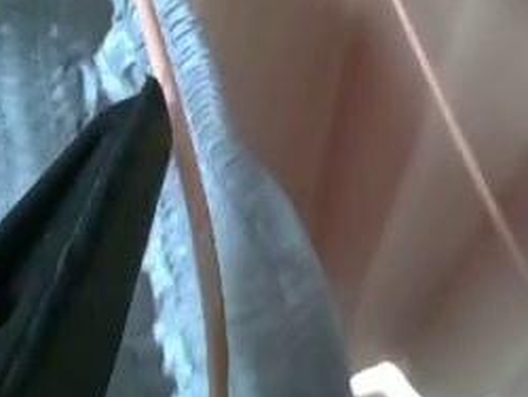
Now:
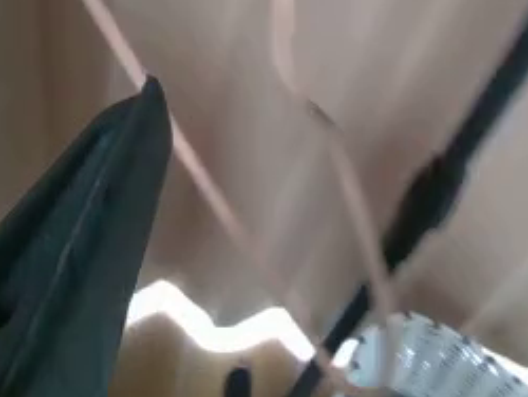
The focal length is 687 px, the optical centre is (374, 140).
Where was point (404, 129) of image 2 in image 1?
out of view
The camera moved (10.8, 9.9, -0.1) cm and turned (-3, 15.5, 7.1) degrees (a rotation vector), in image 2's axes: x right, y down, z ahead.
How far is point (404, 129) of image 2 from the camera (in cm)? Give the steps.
Same point in image 1: out of view, so can't triangulate
Depth by eye ≈ 85.3 cm
